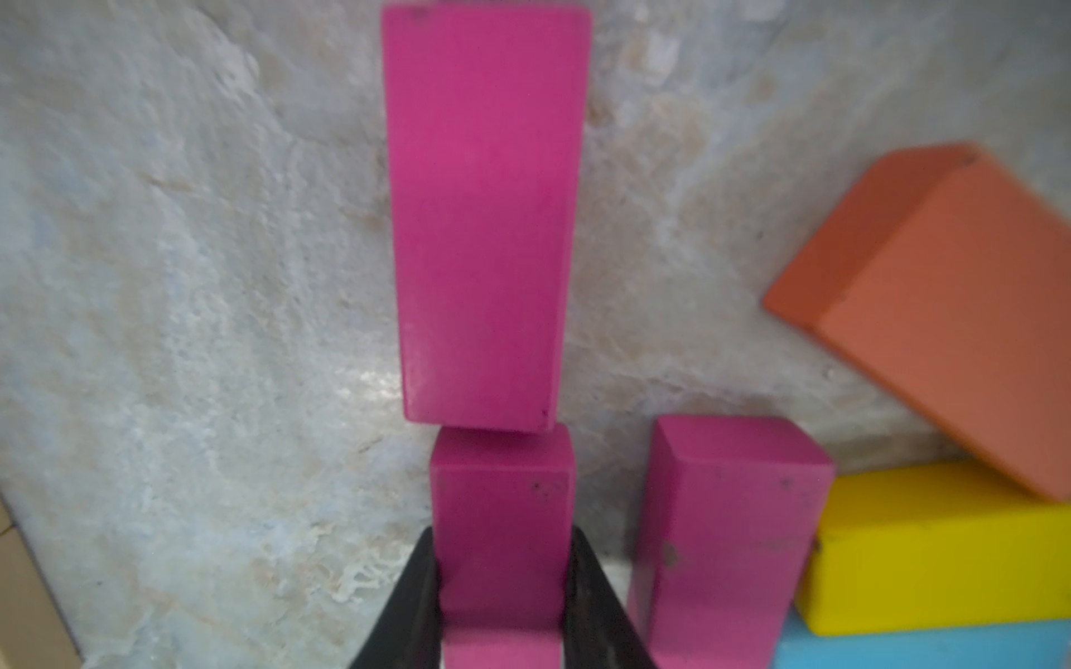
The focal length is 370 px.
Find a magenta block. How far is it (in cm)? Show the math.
Location: (502, 509)
Opposite edges: (434, 550), (569, 546)
Apparent size = sqrt((569 - 434)^2 + (550 - 546)^2) = 135 px
Real size ≈ 2.7 cm
Distance = focal length * real size / apparent size = 370 * 2.7 / 135 = 7.4 cm
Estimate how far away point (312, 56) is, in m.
0.067
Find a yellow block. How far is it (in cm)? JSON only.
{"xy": [939, 562], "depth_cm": 7.5}
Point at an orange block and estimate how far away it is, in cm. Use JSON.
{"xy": [951, 313], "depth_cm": 5.9}
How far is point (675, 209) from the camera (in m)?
0.070
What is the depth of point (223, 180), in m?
0.075
